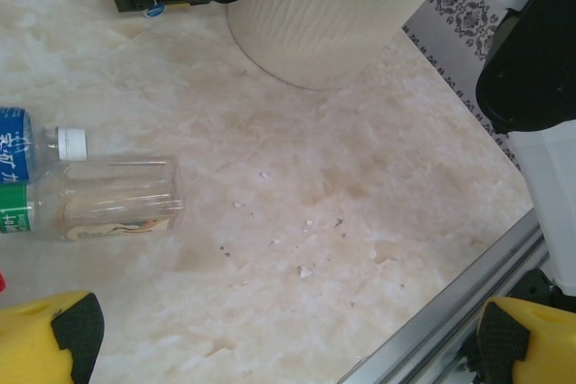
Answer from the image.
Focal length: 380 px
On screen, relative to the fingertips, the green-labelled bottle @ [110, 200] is higher.
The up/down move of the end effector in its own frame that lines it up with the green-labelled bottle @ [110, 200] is 0.099 meters down.
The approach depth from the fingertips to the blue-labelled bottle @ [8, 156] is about 0.189 meters.
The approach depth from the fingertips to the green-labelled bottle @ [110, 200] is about 0.226 meters.
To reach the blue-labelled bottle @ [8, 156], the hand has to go left.
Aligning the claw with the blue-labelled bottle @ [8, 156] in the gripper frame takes 0.211 meters left and 0.041 meters down.
